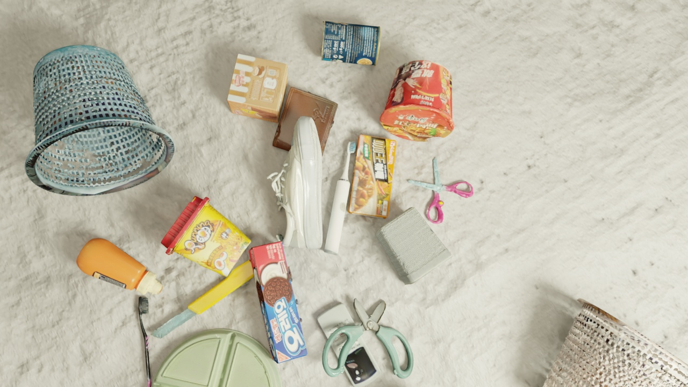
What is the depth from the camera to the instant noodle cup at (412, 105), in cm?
92.9
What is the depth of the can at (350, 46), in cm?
96.2
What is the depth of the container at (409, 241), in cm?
90.5
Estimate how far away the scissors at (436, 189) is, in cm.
96.3
